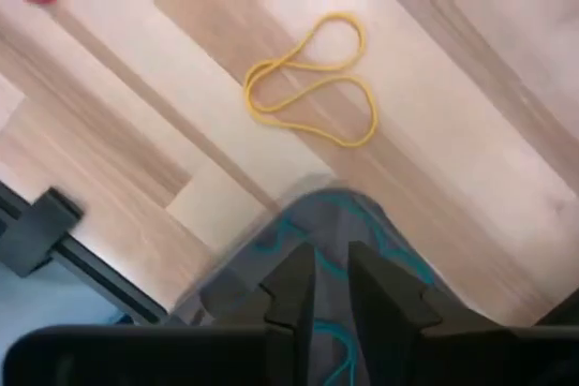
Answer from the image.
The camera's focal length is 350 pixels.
From the fingertips, how far forward (along the gripper axis) is the grey bin at (328, 232)?
Around 10.1 cm
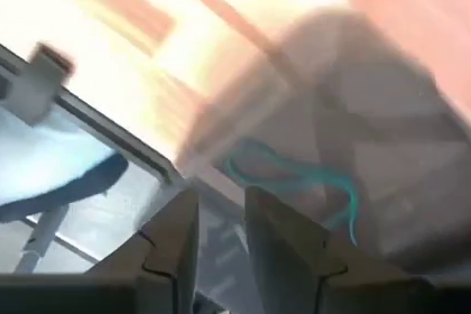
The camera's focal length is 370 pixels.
From the fingertips, how far forward (along the gripper axis) is the bin at (378, 126)?
Around 9.9 cm
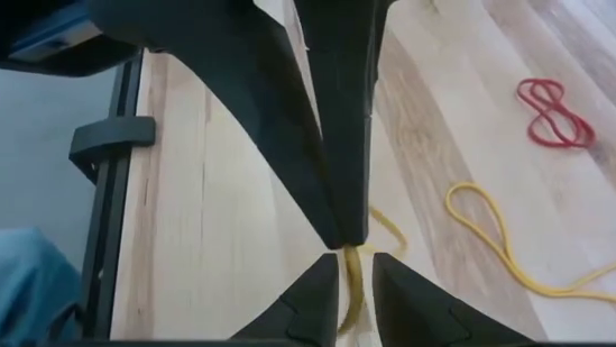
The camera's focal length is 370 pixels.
From the fingertips, how far forward (along the gripper axis) is the curl at (387, 234)?
Around 10.9 cm
